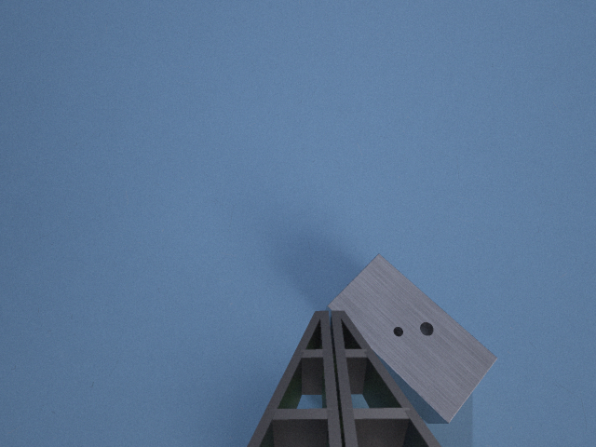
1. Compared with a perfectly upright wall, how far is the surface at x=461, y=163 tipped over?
90 degrees.
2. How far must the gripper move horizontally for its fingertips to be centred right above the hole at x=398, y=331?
5.0 cm.
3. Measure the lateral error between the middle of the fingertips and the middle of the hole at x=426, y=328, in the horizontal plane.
6.6 cm.
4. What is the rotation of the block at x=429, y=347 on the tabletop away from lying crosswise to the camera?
45 degrees.
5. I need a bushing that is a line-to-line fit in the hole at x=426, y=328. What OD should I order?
0.7 cm.
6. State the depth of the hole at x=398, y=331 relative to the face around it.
1.0 cm.
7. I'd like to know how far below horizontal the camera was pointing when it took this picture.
64 degrees.
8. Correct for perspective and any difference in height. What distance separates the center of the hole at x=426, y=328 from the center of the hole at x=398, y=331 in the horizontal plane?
1.6 cm.
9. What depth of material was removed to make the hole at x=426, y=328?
0.9 cm.
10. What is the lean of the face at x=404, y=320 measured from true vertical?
90 degrees.
